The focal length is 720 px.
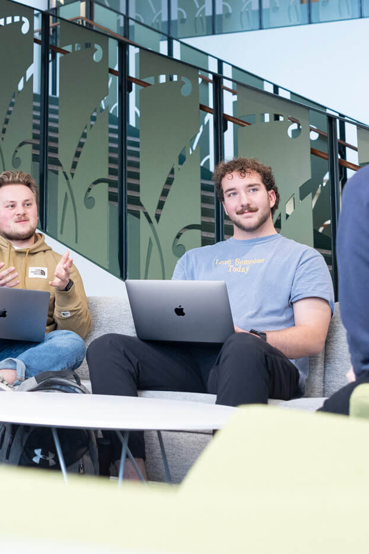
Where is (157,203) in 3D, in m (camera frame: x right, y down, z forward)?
(-0.16, -0.42, 4.14)

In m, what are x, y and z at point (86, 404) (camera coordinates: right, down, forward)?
(-0.23, 0.30, 1.69)

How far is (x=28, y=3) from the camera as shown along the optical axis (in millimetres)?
5631

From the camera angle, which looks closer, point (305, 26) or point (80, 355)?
point (80, 355)

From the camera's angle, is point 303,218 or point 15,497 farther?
point 303,218

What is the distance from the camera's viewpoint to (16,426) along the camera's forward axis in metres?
2.34

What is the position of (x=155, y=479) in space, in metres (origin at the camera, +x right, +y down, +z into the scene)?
(-0.10, 0.68, 2.43)

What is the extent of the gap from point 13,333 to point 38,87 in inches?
92.7

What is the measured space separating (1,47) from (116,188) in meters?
1.28

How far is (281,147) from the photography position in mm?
3860

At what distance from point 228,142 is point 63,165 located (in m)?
1.02

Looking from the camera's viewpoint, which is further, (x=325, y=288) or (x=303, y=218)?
(x=303, y=218)

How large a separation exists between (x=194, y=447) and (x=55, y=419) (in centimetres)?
104

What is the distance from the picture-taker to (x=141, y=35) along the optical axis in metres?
7.64

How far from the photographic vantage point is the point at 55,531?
0.34m

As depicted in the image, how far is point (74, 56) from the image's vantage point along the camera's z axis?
4.39m

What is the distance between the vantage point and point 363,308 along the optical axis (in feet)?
4.56

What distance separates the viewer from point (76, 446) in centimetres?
225

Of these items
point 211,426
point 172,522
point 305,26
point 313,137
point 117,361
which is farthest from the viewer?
point 305,26

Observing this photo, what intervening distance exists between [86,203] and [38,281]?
4.14 feet

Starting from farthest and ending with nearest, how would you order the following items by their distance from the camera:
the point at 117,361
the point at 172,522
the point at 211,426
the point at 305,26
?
the point at 305,26 > the point at 117,361 > the point at 211,426 > the point at 172,522

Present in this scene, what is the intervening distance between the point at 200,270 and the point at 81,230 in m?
1.53

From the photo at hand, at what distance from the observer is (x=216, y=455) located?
21.6 inches
